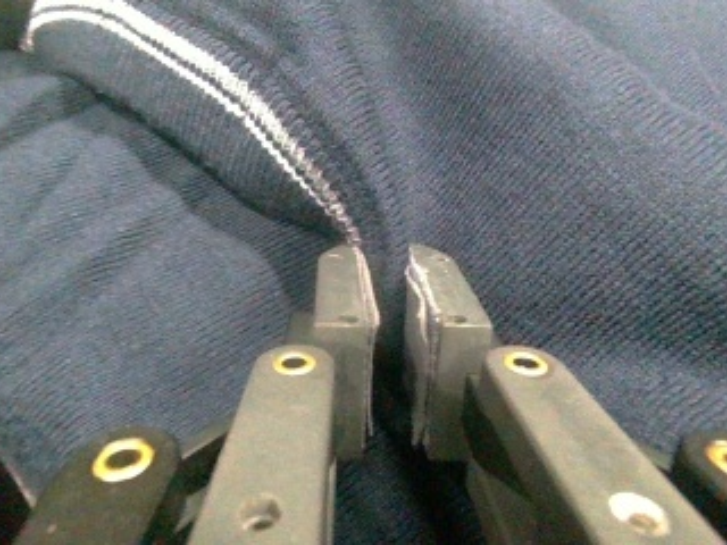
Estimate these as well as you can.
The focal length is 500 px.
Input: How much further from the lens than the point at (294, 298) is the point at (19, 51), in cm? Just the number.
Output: 5.2
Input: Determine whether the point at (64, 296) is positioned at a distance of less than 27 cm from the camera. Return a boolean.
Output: true
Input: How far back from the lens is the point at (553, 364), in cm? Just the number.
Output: 7.2
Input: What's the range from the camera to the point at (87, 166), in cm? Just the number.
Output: 13.0
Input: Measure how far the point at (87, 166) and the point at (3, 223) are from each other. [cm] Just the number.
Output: 2.5
